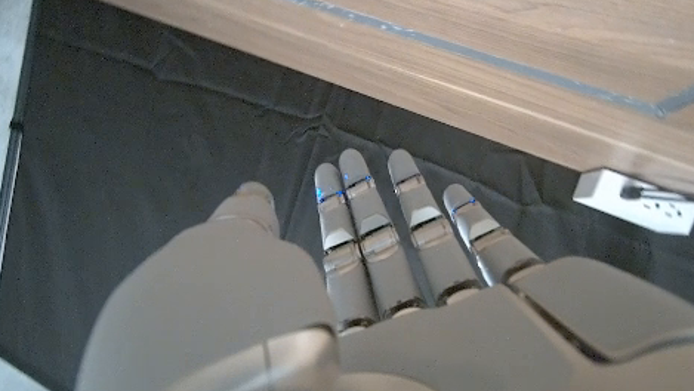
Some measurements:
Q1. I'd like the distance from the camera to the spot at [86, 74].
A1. 816 mm

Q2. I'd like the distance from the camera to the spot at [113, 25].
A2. 801 mm

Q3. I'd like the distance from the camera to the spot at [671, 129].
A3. 312 mm

